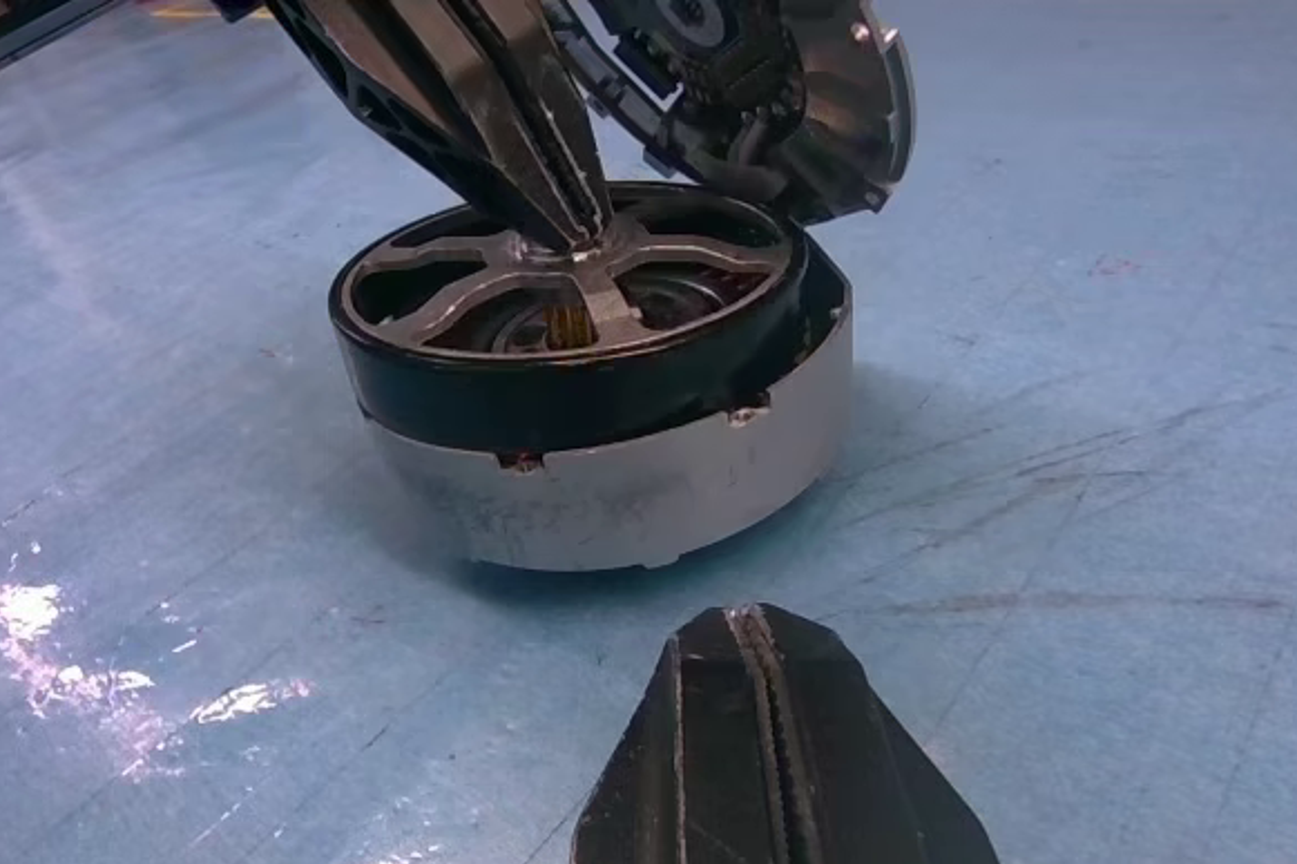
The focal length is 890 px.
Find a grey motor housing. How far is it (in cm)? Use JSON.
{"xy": [606, 481], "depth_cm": 13.9}
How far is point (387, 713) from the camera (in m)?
0.147
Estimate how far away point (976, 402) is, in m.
0.181
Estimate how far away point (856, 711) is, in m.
0.075
